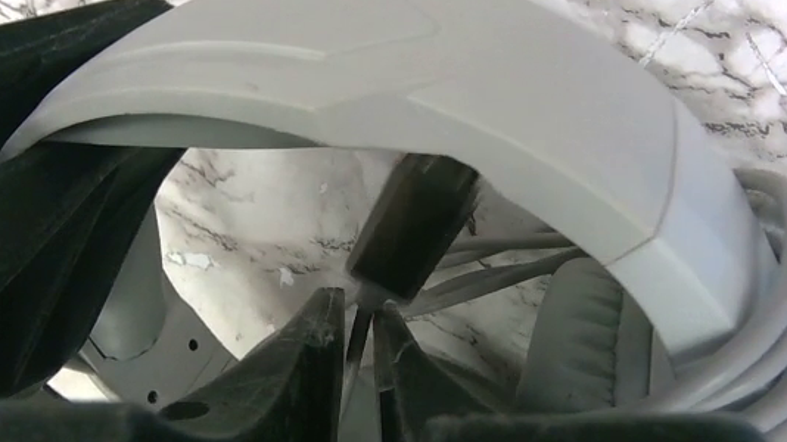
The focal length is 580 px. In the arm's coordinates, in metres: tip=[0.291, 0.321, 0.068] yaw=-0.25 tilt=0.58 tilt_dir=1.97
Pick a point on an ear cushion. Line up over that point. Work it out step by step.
Ear cushion: pixel (591, 336)
Going straight down, the gripper lands at: (420, 234)
Error right in the image ~ 0.056 m
Error up in the image ~ 0.018 m (measured parallel to the ground, though from here the point appears below the landing spot)
Image right, in the arm's axes = (cos(yaw), sin(yaw)) = (cos(-0.25), sin(-0.25)) = (0.969, -0.247)
Image up, in the arm's axes = (-sin(yaw), cos(yaw)) = (0.247, 0.969)
Move = error right * image right + error up * image up = 0.056 * (0.969, -0.247) + 0.018 * (0.247, 0.969) = (0.059, 0.004) m
New position = tip + move = (0.291, 0.321) + (0.059, 0.004) = (0.350, 0.325) m
Distance to move = sqrt(0.059**2 + 0.004**2) = 0.059 m
Lined up before the move (within 0.02 m)? 0.059 >= 0.02, so no
